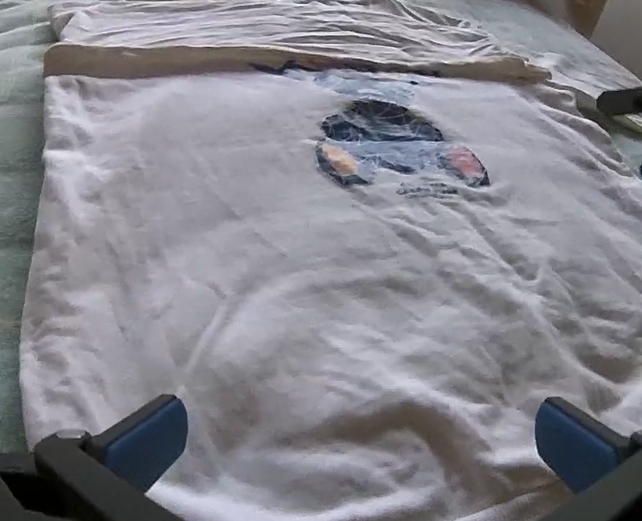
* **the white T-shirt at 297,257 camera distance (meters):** 0.22
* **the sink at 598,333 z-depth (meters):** not visible
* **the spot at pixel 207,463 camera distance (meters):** 0.15
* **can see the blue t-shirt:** no
